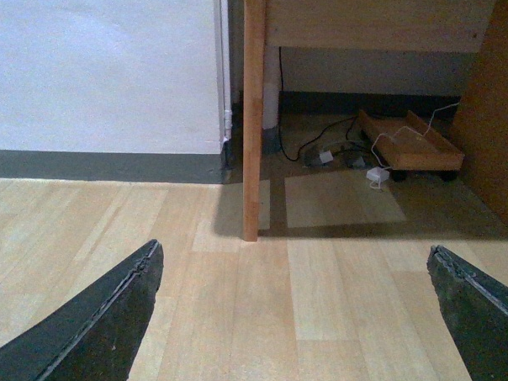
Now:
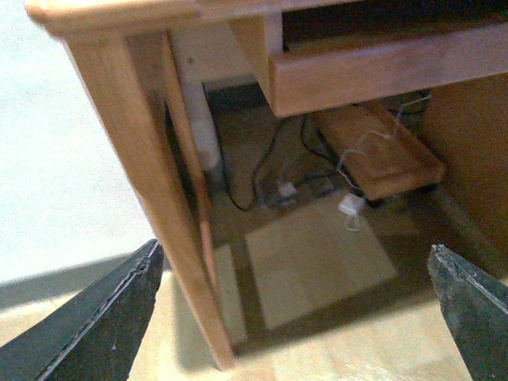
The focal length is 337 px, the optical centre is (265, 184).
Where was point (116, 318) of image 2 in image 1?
on the gripper
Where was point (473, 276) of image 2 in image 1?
on the gripper
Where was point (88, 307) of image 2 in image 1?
on the gripper
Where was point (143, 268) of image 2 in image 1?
on the gripper
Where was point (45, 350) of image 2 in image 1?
on the gripper
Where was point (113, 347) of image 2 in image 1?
on the gripper
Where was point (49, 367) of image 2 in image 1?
on the gripper
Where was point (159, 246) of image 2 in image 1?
on the gripper
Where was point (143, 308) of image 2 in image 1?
on the gripper
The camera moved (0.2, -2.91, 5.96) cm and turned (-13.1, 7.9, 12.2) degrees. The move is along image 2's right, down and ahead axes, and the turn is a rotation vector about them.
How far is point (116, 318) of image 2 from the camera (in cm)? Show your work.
Same point in image 1: it moves with the camera, so can't triangulate
Depth ≈ 7.6 cm
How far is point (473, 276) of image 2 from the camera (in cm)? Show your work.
Same point in image 1: it moves with the camera, so can't triangulate
Depth ≈ 8.4 cm
